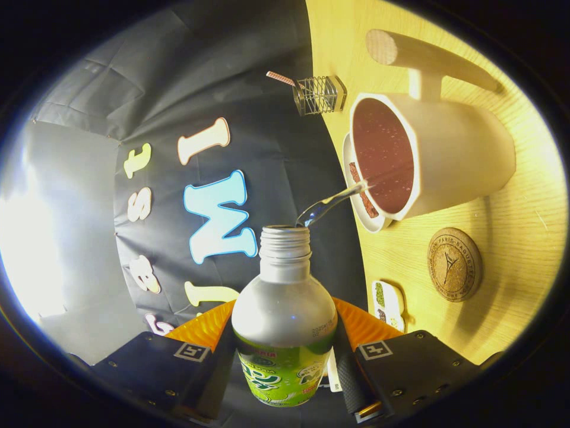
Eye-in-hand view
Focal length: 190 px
### ok so the saucer located at (360,205) and the tilted bottle located at (284,321), which one is further away from the camera in this shot
Answer in a sentence.
For the saucer located at (360,205) versus the tilted bottle located at (284,321), the deeper object is the saucer.

### What's the camera depth reading for pixel (142,139)? Answer in a sentence.
The z-distance from the camera to pixel (142,139) is 854mm.

### distance from the saucer located at (360,205) to pixel (142,139)? Answer in a sentence.
Taking depth into account, the saucer located at (360,205) and pixel (142,139) are 1223mm apart.

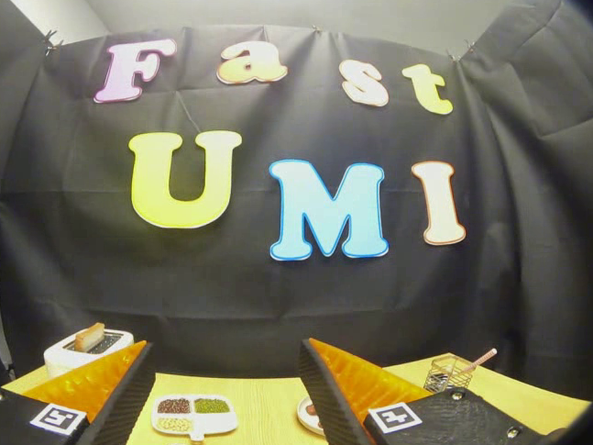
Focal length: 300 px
### ok so the small round dish located at (309,418) and pixel (223,15), which one is further away from the camera in this shot
Answer in a sentence.
For the small round dish located at (309,418) versus pixel (223,15), the deeper object is pixel (223,15).

### What's the camera depth reading for pixel (210,255)? Answer in a sentence.
The z-distance from the camera to pixel (210,255) is 681mm.

### distance from the white divided plate located at (194,414) to the white toaster located at (86,349)? Answer in a sentence.
Taking depth into account, the white divided plate located at (194,414) and the white toaster located at (86,349) are 221mm apart.

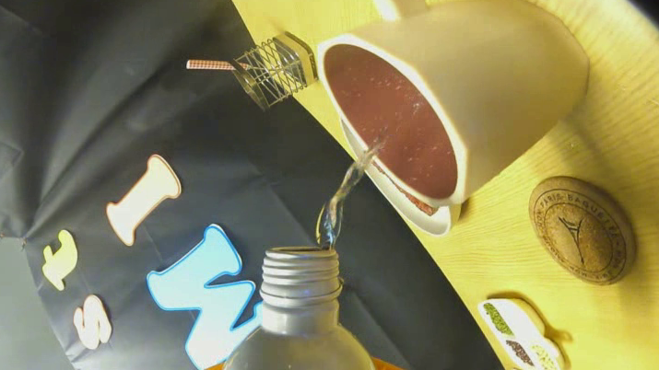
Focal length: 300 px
### ok so the white cup located at (495,83) and the small white saucer located at (432,223), which one is further away from the camera in this shot
Answer in a sentence.
For the white cup located at (495,83) versus the small white saucer located at (432,223), the deeper object is the small white saucer.

### What's the camera depth reading for pixel (69,91)? Answer in a sentence.
The z-distance from the camera to pixel (69,91) is 569mm.

### distance from the small white saucer located at (432,223) to the white cup located at (495,83)? Answer in a sentence.
Taking depth into account, the small white saucer located at (432,223) and the white cup located at (495,83) are 278mm apart.

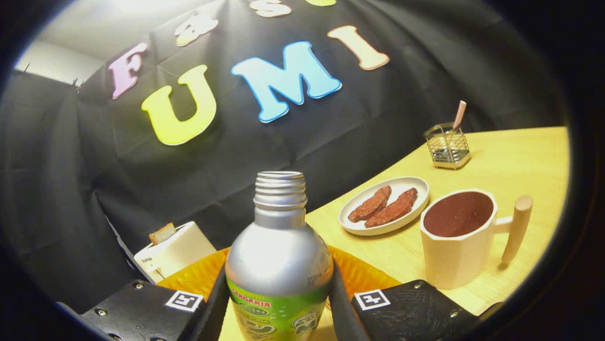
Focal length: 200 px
### ok so the white toaster located at (175,249) and the orange coaster located at (356,273), which one is further away from the camera in this shot
Answer in a sentence.
For the white toaster located at (175,249) versus the orange coaster located at (356,273), the deeper object is the white toaster.

### What's the camera depth reading for the silver bottle located at (278,262)? Answer in a sentence.
The z-distance from the camera to the silver bottle located at (278,262) is 87mm.

### distance from the orange coaster located at (356,273) to the silver bottle located at (278,262)? Answer in a sentence.
Taking depth into account, the orange coaster located at (356,273) and the silver bottle located at (278,262) are 48mm apart.

